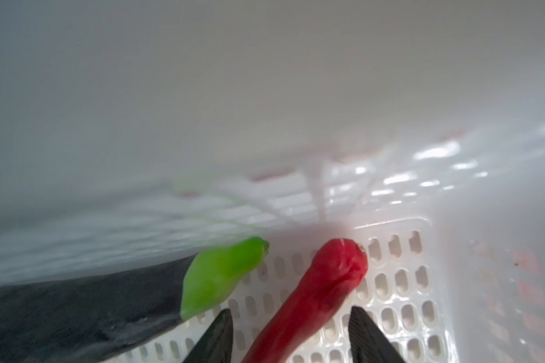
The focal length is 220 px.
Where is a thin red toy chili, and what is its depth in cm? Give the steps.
Pixel: (335, 274)
Edges: (287, 299), (323, 324)
Apparent span = sqrt((323 - 287)^2 + (324 - 299)^2) = 44 px
True span: about 1.8 cm
Distance from the camera = focal length * true span / apparent span = 220 * 1.8 / 44 = 9.0 cm
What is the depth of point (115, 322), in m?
0.088
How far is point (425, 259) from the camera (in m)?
0.108
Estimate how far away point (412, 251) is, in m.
0.109
